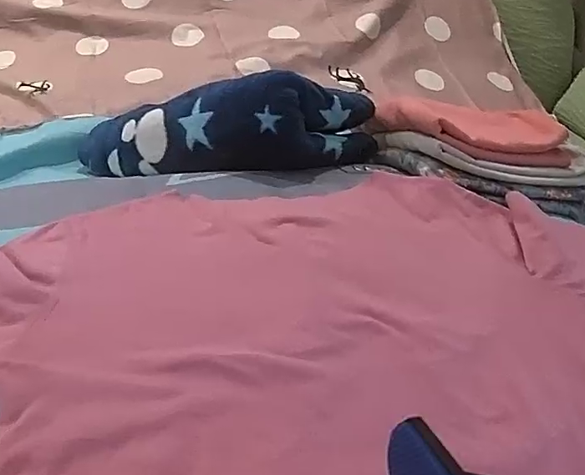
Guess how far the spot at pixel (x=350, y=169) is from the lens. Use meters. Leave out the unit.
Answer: 0.555
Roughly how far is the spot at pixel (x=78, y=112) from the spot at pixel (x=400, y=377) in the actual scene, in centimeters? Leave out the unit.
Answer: 69.1
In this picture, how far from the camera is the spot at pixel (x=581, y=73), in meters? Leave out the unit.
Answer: 1.237
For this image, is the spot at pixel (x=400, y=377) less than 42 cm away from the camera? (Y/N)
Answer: Y
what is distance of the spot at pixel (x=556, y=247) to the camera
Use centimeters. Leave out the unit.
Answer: 41.1
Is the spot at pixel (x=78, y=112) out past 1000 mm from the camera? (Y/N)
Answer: N
